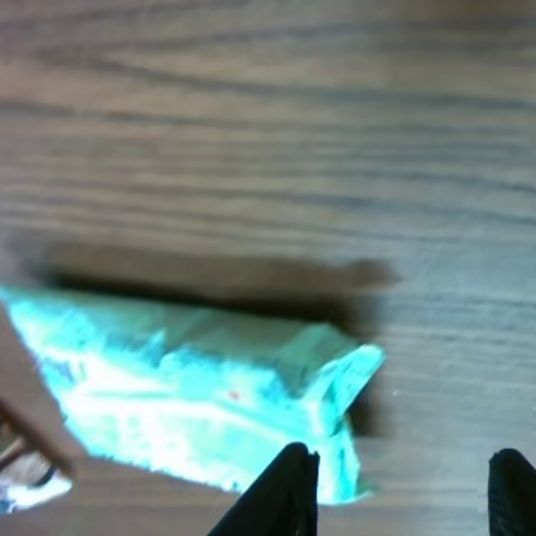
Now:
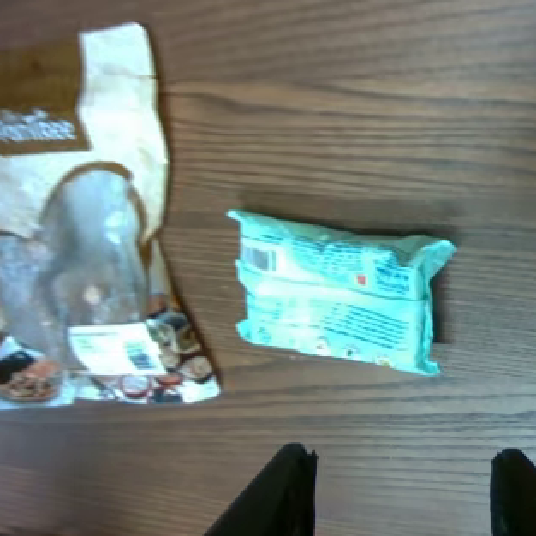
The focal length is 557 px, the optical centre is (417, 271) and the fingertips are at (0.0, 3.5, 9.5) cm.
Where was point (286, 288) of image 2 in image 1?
[118, 405]
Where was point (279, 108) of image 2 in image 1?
[28, 104]
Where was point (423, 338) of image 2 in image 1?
[344, 473]
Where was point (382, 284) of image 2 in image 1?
[269, 410]
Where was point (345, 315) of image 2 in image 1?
[220, 435]
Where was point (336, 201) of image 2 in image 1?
[175, 258]
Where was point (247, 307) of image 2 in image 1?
[66, 418]
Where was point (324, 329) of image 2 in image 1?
[193, 449]
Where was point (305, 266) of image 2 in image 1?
[139, 373]
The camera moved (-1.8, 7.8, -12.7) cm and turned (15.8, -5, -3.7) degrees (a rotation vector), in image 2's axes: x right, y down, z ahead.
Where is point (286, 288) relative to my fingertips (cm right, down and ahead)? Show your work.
In image 1: (118, 405)
Lens distortion: small
Corrected for the turn = (118, 405) rotated by (-15.8, 5, 3.7) degrees = (137, 553)
Parallax in y = 553 - 288 = 265 px
Pixels from centre = 553 - 271 = 282 px
Depth = (focal length × move down - pixels from centre × move ahead) / parallax = (557 × 7.8 - 282 × (-12.7)) / 265 = (4344.6 - (-3581.4)) / 265 = 7926 / 265 = 29.9 cm
Right of the camera = (x - centre x) × depth / focal length = (286 - 417) × 29.9 / 557 = -7.0 cm
Down from the camera = (y - centre y) × depth / focal length = (288 - 271) × 29.9 / 557 = 0.9 cm
From the fingertips = (right, down, depth) - fingertips = (-7.0, 0.9, 29.9) - (0.0, 3.5, 9.5) = (-7.0, -2.6, 20.4) cm
Between the fingers? no
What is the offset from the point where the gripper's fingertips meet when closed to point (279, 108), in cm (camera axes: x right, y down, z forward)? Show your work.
In image 1: (28, 104)
Lens distortion: small
Corrected for the turn = (28, 104) rotated by (-15.8, 5, 3.7) degrees = (117, 246)
Parallax in x = 117 - 279 = -162 px
Pixels from centre = 117 - 417 = -300 px
Depth = (focal length × move right - pixels from centre × move ahead) / parallax = (557 × (-1.8) - (-300) × (-12.7)) / (-162) = (-1002.6 - 3810) / (-162) = -4812.6 / (-162) = 29.7 cm
Right of the camera = (x - centre x) × depth / focal length = (279 - 417) × 29.7 / 557 = -7.4 cm
Down from the camera = (y - centre y) × depth / focal length = (108 - 271) × 29.7 / 557 = -8.7 cm
From the fingertips = (right, down, depth) - fingertips = (-7.4, -8.7, 29.7) - (0.0, 3.5, 9.5) = (-7.4, -12.2, 20.2) cm
Between the fingers? no
